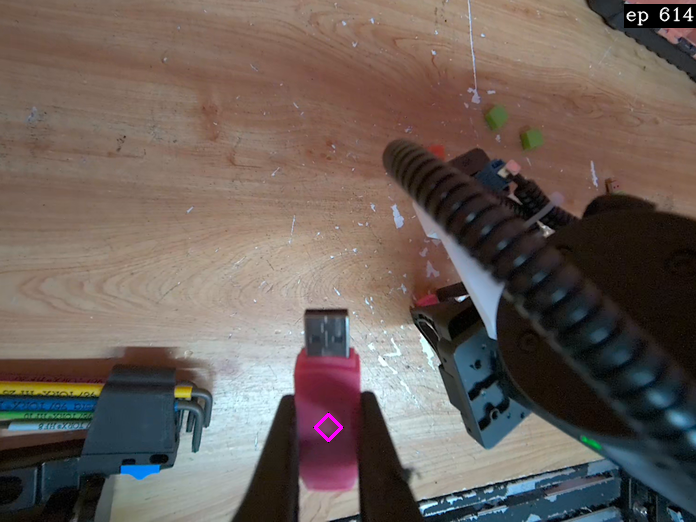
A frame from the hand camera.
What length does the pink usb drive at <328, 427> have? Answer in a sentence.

Measured end to end, the pink usb drive at <328, 427> is approximately 5.1 centimeters.

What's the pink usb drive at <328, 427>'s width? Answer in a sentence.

The breadth of the pink usb drive at <328, 427> is about 1.8 centimeters.

